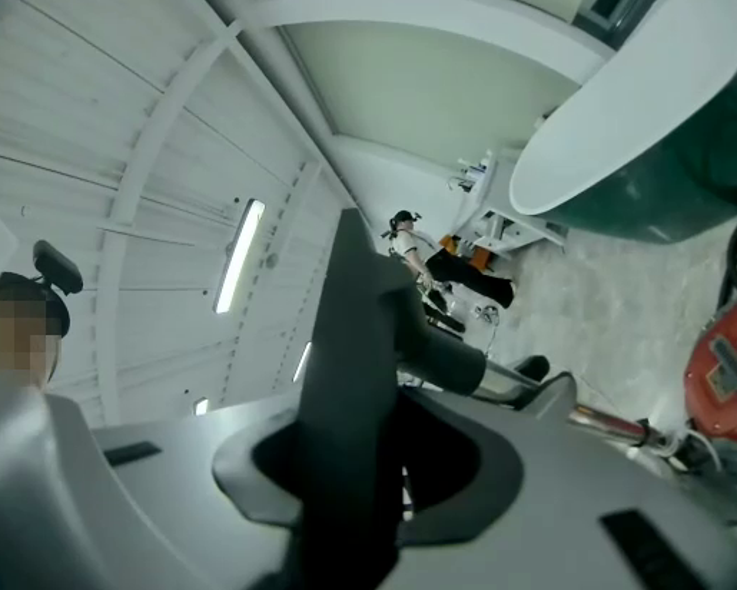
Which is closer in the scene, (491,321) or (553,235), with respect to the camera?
(553,235)

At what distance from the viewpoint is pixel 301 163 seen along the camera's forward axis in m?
2.50

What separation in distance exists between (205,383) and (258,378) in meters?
1.55

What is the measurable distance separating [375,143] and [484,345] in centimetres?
256.9

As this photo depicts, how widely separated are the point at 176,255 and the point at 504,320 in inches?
120.70

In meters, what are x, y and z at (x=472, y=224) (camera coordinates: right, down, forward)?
(0.937, -0.627, 1.752)

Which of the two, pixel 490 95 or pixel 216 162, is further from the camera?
pixel 216 162

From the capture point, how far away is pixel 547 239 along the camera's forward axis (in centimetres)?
152.4

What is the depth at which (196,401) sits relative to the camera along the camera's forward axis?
2061 millimetres

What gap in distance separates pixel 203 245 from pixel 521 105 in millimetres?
2820

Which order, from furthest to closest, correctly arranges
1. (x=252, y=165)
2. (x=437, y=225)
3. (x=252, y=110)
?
(x=437, y=225), (x=252, y=165), (x=252, y=110)

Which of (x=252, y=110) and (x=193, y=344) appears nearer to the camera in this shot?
(x=252, y=110)

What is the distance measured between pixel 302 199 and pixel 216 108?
4.952 ft

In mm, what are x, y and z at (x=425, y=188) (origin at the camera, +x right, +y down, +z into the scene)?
(714, -1325, 2449)

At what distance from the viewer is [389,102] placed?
145.6 centimetres

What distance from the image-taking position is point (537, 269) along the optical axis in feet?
5.14

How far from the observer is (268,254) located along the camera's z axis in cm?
272.7

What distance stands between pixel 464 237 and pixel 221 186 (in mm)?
2514

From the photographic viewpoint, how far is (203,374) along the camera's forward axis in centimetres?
239.9

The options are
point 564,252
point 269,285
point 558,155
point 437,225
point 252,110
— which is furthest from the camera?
point 437,225

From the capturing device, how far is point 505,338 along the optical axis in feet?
5.62

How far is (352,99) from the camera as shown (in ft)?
5.15

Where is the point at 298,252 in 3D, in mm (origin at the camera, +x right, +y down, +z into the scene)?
(-1199, -710, 3540)
